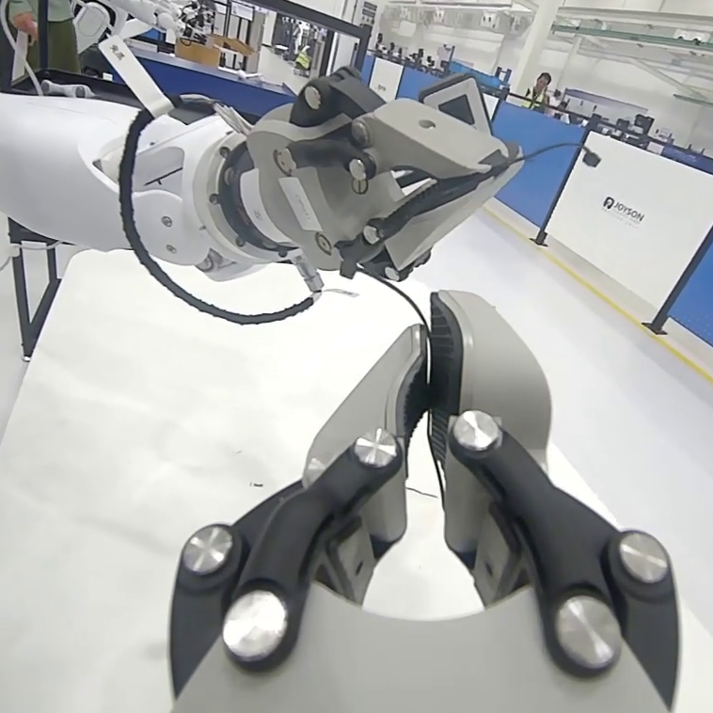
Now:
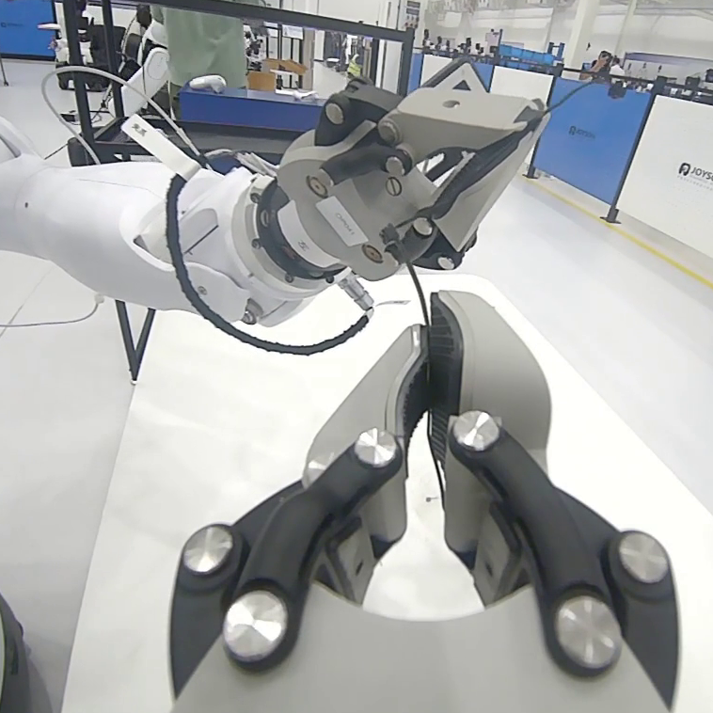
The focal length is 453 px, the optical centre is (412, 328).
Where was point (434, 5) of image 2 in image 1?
[390, 11]
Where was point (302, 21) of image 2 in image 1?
[258, 0]
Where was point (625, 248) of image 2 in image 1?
[549, 270]
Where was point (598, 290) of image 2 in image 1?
[523, 307]
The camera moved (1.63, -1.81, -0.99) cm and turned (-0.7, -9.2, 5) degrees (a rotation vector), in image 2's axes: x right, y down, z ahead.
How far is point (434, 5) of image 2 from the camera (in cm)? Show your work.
Same point in image 1: (390, 11)
Lens distortion: too large to triangulate
Estimated depth ≈ 613.0 cm
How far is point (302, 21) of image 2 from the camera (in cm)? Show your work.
Same point in image 1: (258, 0)
Lens distortion: too large to triangulate
Estimated depth ≈ 123.2 cm
